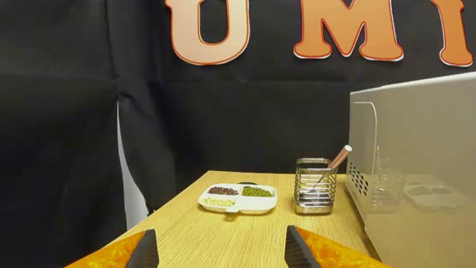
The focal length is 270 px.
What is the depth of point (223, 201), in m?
0.545
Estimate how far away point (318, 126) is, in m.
0.833
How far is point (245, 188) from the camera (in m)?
0.632
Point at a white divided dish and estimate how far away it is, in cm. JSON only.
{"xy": [244, 204], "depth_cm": 52.2}
